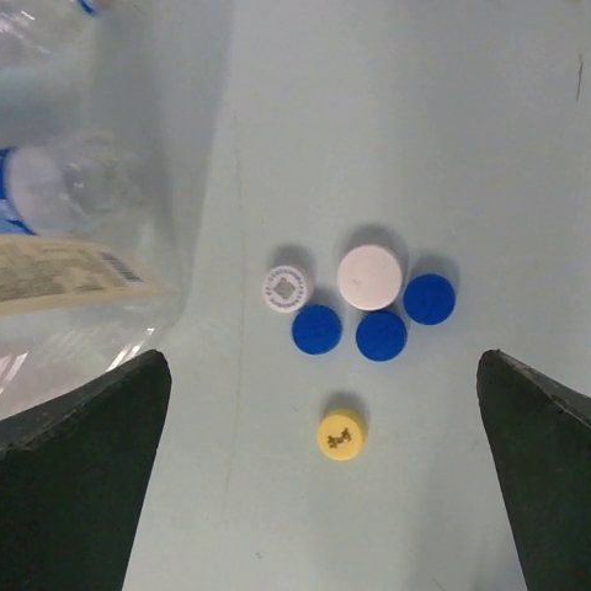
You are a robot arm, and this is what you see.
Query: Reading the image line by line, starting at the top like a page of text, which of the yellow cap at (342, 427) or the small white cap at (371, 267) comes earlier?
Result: the small white cap
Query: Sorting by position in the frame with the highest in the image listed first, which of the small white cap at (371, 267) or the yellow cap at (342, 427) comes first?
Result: the small white cap
